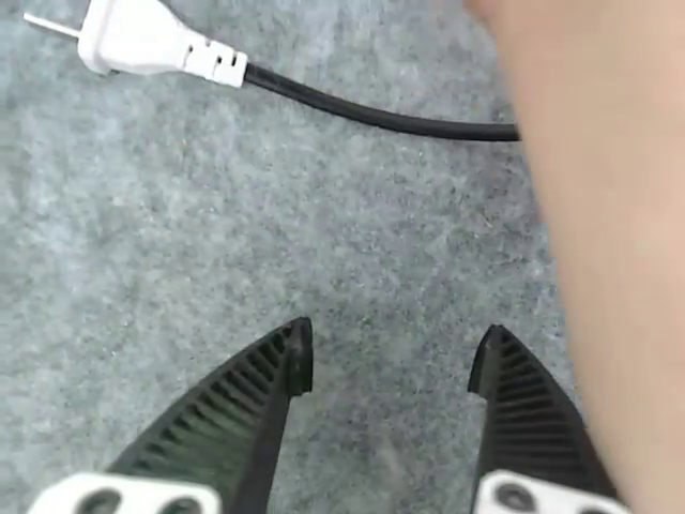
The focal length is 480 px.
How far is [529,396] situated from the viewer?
0.09 meters

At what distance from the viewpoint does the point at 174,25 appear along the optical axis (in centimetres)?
13.3

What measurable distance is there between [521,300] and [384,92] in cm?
7.5

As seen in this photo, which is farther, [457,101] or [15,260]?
[457,101]

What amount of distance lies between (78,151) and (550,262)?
13.8 centimetres

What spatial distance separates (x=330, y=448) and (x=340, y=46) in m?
0.11

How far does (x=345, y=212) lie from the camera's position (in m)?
0.14

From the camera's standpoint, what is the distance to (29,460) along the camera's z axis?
11.9cm

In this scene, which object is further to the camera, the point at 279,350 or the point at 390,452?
the point at 390,452

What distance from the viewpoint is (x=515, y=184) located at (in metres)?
0.15

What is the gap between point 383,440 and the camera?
137mm

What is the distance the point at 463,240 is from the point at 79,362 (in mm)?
110

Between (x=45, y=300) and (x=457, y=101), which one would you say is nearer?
(x=45, y=300)

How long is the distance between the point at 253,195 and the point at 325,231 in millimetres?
23

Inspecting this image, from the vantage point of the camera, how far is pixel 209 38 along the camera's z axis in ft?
0.44

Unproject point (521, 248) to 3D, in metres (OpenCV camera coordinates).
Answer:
(0.052, -0.003, 0.148)

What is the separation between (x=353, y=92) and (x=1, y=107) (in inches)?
3.65

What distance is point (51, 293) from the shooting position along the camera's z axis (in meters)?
0.12

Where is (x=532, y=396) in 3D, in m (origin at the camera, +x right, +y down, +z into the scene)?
(0.035, 0.027, 0.094)

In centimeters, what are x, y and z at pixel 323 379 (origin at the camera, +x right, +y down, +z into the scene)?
(-0.8, 3.4, 13.4)

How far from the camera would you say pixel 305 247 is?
136 millimetres
